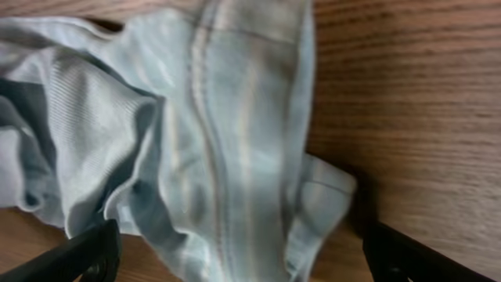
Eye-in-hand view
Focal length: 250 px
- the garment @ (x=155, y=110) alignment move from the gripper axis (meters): left 0.04; up 0.04
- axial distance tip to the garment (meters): 0.02
